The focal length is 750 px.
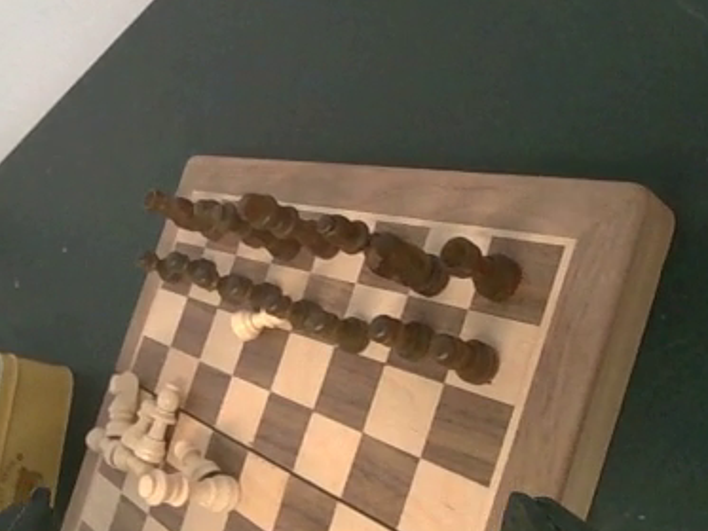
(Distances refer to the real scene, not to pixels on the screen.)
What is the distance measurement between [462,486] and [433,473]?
0.042ft

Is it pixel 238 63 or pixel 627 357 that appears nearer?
pixel 627 357

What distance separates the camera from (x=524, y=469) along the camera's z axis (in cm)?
25.6

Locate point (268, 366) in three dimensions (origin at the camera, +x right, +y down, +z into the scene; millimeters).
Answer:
(-41, 49, 354)

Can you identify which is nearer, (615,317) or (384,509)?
(615,317)

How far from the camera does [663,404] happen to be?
0.851 ft

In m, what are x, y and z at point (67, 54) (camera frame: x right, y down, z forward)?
(-0.284, -0.211, 0.711)

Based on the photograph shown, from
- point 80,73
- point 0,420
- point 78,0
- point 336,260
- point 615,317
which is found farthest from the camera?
point 80,73

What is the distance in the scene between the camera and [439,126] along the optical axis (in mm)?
363

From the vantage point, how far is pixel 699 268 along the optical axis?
0.266m

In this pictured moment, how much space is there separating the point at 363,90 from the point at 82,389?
29.0 centimetres

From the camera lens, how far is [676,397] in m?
0.257

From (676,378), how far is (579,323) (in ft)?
0.117

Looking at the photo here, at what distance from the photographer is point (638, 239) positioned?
25.9 cm

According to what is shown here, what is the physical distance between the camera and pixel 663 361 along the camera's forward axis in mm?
264

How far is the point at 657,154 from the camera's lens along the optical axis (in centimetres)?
28.8

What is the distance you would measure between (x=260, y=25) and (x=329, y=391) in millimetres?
281

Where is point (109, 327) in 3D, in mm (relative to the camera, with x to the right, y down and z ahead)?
(-174, 44, 512)

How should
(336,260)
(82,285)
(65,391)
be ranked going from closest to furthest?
(336,260)
(65,391)
(82,285)

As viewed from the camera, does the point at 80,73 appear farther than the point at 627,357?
Yes

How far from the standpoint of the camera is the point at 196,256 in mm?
422

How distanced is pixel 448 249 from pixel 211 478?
161 mm

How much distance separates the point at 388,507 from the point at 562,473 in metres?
0.070
